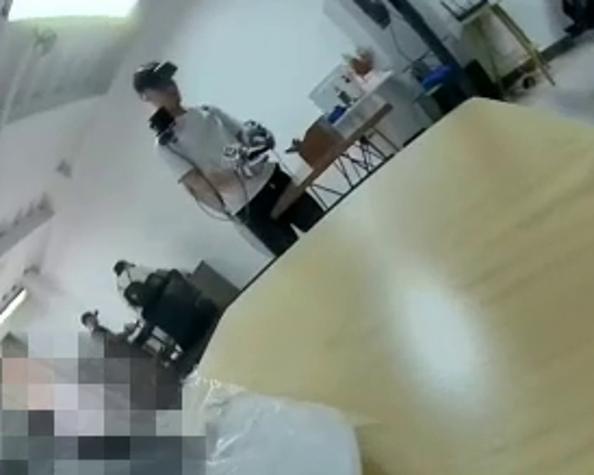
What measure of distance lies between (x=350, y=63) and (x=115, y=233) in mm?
3481

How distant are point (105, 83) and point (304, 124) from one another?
7.246 ft

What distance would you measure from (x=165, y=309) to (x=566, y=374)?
2.863 m

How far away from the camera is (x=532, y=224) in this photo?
168mm

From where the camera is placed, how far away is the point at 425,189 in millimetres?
329

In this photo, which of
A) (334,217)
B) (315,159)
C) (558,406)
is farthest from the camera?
(315,159)

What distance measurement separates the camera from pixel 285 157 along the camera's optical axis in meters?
3.459

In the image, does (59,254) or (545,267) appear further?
(59,254)

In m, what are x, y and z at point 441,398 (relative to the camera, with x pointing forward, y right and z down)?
(0.128, 0.067, 0.071)

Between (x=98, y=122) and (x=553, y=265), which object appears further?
(x=98, y=122)

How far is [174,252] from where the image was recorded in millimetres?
4169

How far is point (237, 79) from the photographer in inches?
127.29

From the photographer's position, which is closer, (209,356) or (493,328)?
(493,328)

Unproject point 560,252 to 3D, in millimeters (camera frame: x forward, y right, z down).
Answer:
(136, 130, -1)

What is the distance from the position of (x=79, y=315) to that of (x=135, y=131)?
324.3 cm

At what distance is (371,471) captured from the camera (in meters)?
0.123

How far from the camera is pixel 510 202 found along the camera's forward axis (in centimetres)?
20.0

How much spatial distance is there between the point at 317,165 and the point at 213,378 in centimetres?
106.3

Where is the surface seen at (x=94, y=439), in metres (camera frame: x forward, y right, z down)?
(0.218, -0.175, 0.150)

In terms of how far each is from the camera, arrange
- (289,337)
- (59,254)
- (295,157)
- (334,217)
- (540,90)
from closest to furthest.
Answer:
(289,337)
(334,217)
(540,90)
(295,157)
(59,254)

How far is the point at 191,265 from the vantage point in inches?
166.25

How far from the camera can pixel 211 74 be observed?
325.2 cm

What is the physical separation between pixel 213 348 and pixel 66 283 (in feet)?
17.670
